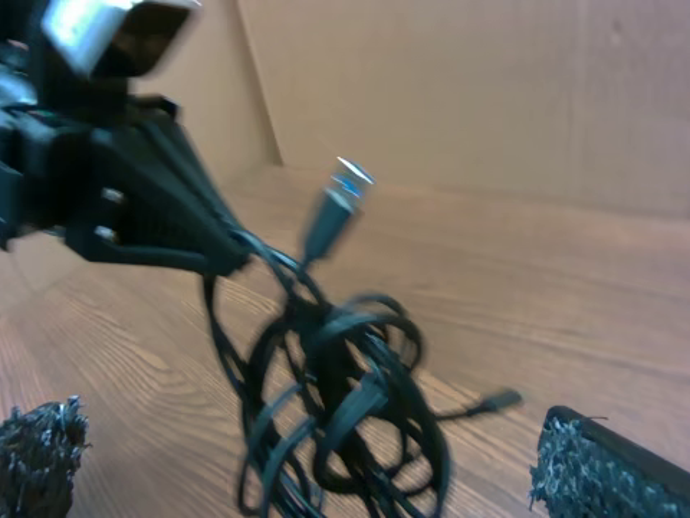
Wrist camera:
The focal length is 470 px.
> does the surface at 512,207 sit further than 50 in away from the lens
No
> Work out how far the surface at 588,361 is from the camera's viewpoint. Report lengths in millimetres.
Approx. 449 mm
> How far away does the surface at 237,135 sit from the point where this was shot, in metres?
Approx. 1.113 m
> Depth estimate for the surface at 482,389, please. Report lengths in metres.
Approx. 0.448 m
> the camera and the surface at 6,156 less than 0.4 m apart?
Yes
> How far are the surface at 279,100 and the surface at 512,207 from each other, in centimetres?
Approx. 58.8 cm
